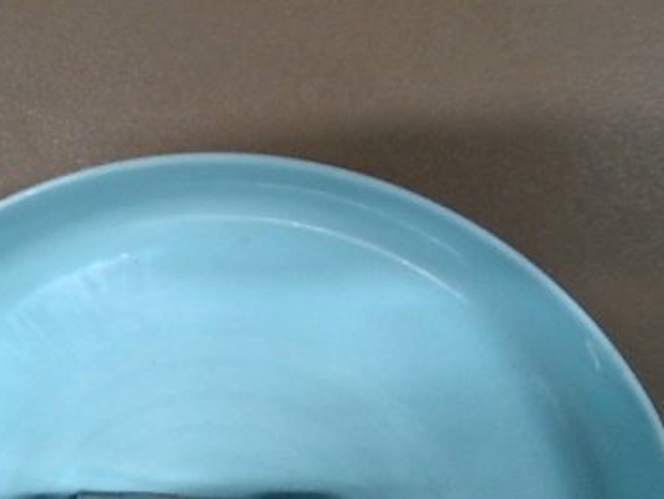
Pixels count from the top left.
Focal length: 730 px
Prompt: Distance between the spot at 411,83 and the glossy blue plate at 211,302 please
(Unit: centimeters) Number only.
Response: 5.9

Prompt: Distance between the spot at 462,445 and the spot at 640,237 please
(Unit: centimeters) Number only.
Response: 5.6

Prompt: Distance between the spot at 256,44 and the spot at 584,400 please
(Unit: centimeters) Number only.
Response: 9.4

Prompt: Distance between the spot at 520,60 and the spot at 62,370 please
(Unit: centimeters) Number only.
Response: 11.0

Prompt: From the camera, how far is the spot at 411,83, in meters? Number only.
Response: 0.149

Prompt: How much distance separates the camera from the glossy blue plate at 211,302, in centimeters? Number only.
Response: 13.9

